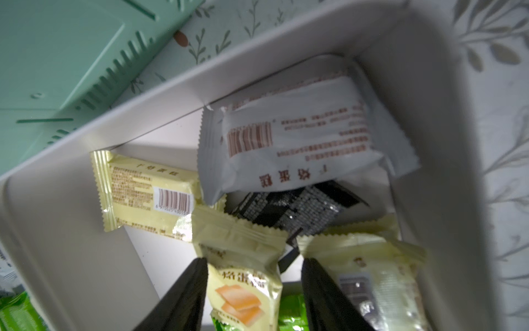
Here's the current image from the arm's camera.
the way the box at pixel (83,272) has to move sideways to be horizontally centred in the shot: right.
As seen in the photo, from the gripper the green packet at pixel (293,321) is off to the right.
Left/right direction to push the yellow packet at pixel (149,194) to the green packet at pixel (293,321): right.
For the yellow packet at pixel (149,194) versus the box at pixel (83,272) in the camera frame, the vertical direction is up.
